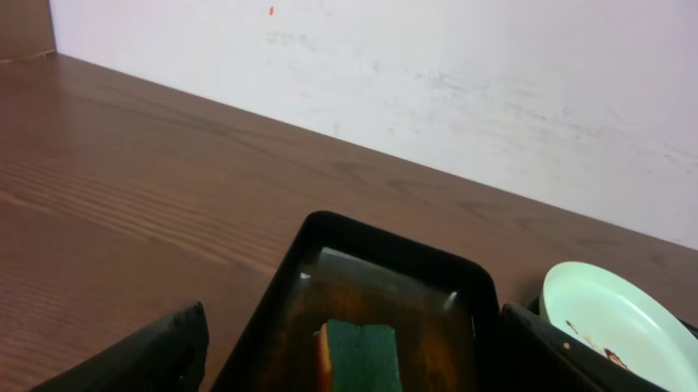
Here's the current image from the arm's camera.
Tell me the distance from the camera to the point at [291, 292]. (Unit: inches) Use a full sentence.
In this image, the depth of the point at [291, 292] is roughly 12.0 in.

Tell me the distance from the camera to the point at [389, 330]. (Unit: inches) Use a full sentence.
In this image, the depth of the point at [389, 330] is roughly 10.2 in.

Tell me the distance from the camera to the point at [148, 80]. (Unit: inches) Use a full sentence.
In this image, the depth of the point at [148, 80] is roughly 23.1 in.

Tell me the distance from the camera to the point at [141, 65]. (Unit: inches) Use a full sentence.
In this image, the depth of the point at [141, 65] is roughly 22.5 in.

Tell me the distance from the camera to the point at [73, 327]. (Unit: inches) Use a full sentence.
In this image, the depth of the point at [73, 327] is roughly 9.1 in.

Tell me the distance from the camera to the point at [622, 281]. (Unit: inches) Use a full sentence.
In this image, the depth of the point at [622, 281] is roughly 15.3 in.

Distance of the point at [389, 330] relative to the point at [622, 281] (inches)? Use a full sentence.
Measured in 3D, the distance from the point at [622, 281] to the point at [389, 330] is 11.9 in.

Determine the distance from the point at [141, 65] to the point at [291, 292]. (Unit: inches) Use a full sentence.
From the point at [141, 65] to the point at [291, 292] it is 19.5 in.

